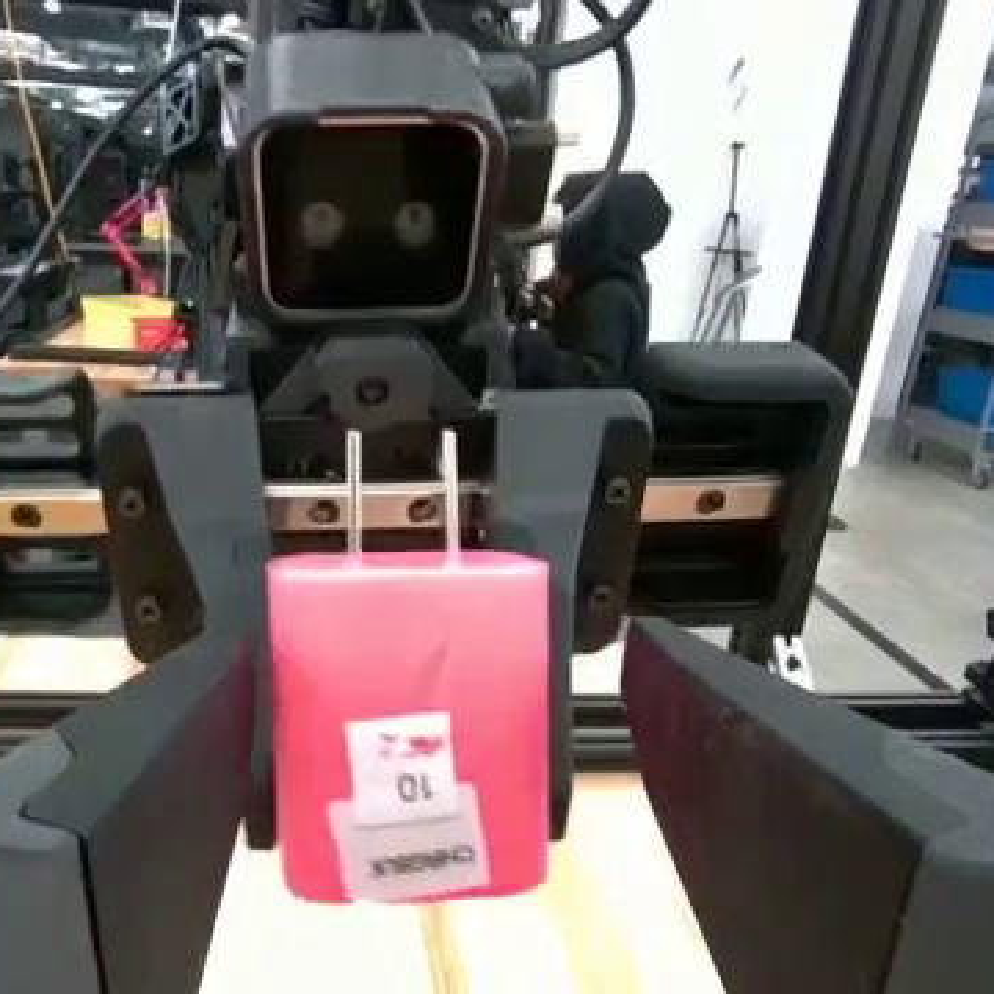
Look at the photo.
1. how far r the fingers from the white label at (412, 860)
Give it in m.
0.023 meters from the fingertips.
